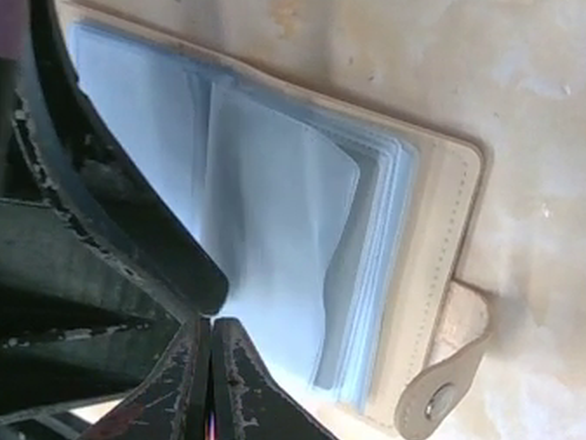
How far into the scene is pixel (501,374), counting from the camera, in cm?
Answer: 21.6 centimeters.
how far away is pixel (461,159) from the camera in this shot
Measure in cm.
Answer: 19.7 centimeters.
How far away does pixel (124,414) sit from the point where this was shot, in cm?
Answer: 9.3 centimeters.
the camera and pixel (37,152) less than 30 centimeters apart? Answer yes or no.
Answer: Yes.
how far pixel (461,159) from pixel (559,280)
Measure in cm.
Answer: 3.9 centimeters.
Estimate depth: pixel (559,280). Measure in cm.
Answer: 19.5 centimeters.
